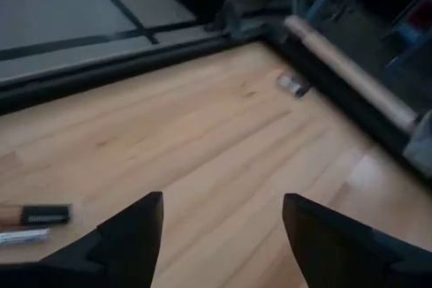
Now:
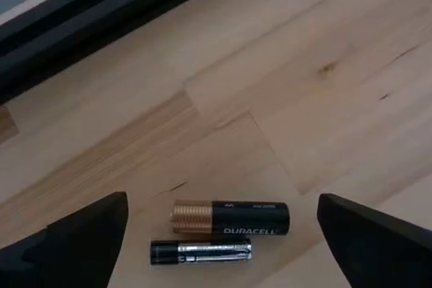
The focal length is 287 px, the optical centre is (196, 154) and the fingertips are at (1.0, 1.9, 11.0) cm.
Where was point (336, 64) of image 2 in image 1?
[106, 143]
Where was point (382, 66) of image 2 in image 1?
[130, 145]
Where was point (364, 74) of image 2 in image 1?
[121, 148]
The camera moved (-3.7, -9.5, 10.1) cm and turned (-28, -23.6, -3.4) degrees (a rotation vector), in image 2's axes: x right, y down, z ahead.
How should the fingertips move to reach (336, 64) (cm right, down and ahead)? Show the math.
Match in image 1: (106, 143)
Lens distortion: small
Corrected for the turn = (106, 143) rotated by (28, 23.6, 3.4) degrees = (231, -13)
Shift in x = 231 - 336 = -105 px
Pixels from centre = 231 - 196 = 35 px
Depth = (focal length * move right - pixels from centre * move ahead) / shift = (287 * (-3.7) - 35 * 10.1) / (-105) = (-1061.9 - 353.5) / (-105) = -1415.4 / (-105) = 13.5 cm
Right of the camera = (x - centre x) * depth / focal length = (336 - 196) * 13.5 / 287 = 6.6 cm
Down from the camera = (y - centre y) * depth / focal length = (64 - 154) * 13.5 / 287 = -4.2 cm
From the fingertips = (right, down, depth) - fingertips = (6.6, -4.2, 13.5) - (1.0, 1.9, 11.0) = (5.6, -6.1, 2.5) cm
Between the fingers? no
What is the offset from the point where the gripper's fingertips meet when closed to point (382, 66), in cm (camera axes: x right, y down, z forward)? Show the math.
Match in image 1: (130, 145)
Lens distortion: small
Corrected for the turn = (130, 145) rotated by (28, 23.6, 3.4) degrees = (257, -13)
Shift in x = 257 - 382 = -125 px
Pixels from centre = 257 - 196 = 61 px
Depth = (focal length * move right - pixels from centre * move ahead) / shift = (287 * (-3.7) - 61 * 10.1) / (-125) = (-1061.9 - 616.1) / (-125) = -1678 / (-125) = 13.4 cm
Right of the camera = (x - centre x) * depth / focal length = (382 - 196) * 13.4 / 287 = 8.7 cm
Down from the camera = (y - centre y) * depth / focal length = (66 - 154) * 13.4 / 287 = -4.1 cm
From the fingertips = (right, down, depth) - fingertips = (8.7, -4.1, 13.4) - (1.0, 1.9, 11.0) = (7.7, -6.0, 2.4) cm
Between the fingers? no
